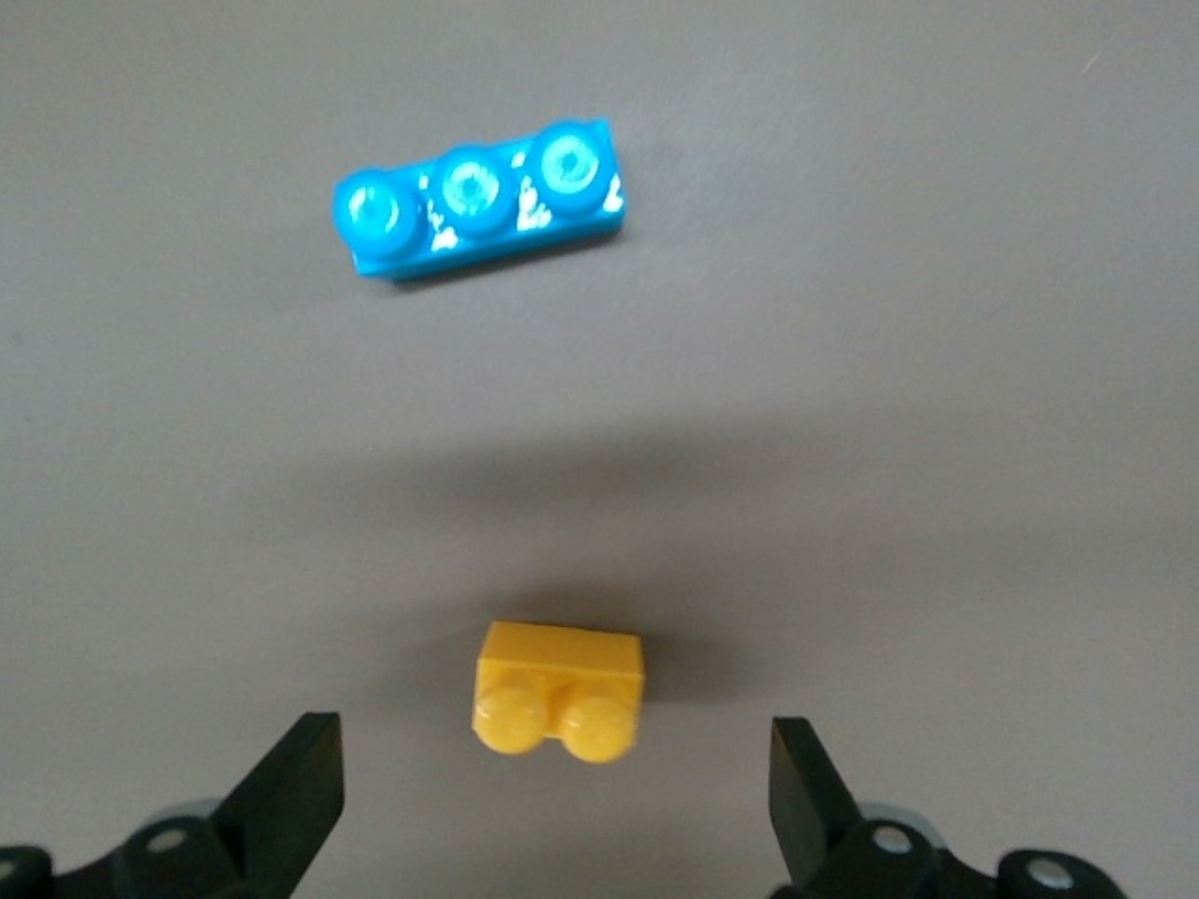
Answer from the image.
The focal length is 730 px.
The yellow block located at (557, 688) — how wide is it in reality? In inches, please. The yellow block located at (557, 688): about 1.7 inches.
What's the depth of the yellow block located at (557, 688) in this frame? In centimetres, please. The depth is 27.4 centimetres.
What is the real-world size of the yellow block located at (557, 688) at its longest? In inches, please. Roughly 2.5 inches.
